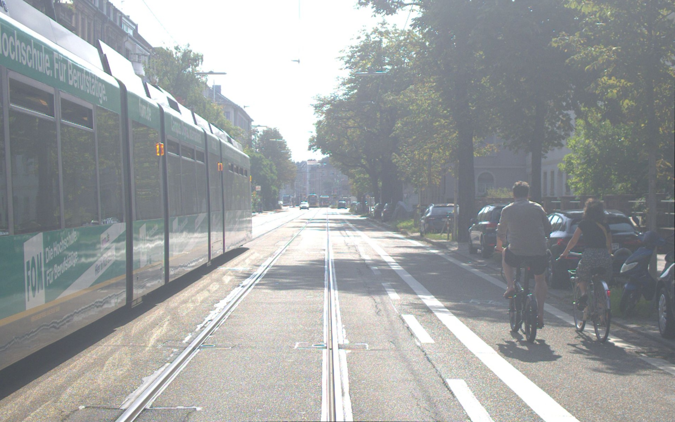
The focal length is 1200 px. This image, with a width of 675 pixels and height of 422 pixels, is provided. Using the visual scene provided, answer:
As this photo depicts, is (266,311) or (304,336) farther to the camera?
(266,311)

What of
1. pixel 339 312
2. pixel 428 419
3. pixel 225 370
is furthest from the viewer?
pixel 339 312

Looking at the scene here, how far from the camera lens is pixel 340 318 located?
16.2 m

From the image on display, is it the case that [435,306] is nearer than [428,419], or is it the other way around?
[428,419]

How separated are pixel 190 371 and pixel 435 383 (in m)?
2.24

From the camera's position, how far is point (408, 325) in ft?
50.2

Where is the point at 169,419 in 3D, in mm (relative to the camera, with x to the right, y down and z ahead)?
(-1181, 1512, 8610)

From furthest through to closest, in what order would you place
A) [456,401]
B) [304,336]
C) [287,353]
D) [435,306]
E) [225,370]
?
[435,306], [304,336], [287,353], [225,370], [456,401]

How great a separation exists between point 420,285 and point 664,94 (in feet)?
19.8

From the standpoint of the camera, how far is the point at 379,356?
12161 millimetres

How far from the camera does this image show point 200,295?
19670 millimetres

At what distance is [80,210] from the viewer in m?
11.3

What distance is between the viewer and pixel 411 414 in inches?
349

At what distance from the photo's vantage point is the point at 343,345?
1256 cm

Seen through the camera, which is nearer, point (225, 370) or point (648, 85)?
point (225, 370)

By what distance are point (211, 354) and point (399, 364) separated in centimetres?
199

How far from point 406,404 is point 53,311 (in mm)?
3097

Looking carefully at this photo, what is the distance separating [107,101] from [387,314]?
5709 mm

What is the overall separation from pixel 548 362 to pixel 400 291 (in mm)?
8891

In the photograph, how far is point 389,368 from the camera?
11144mm

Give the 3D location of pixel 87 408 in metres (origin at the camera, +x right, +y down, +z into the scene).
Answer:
(-1.86, 1.50, 9.07)

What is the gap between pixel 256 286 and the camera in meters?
22.0

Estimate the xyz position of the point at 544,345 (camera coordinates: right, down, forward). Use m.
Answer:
(2.29, 1.50, 13.13)
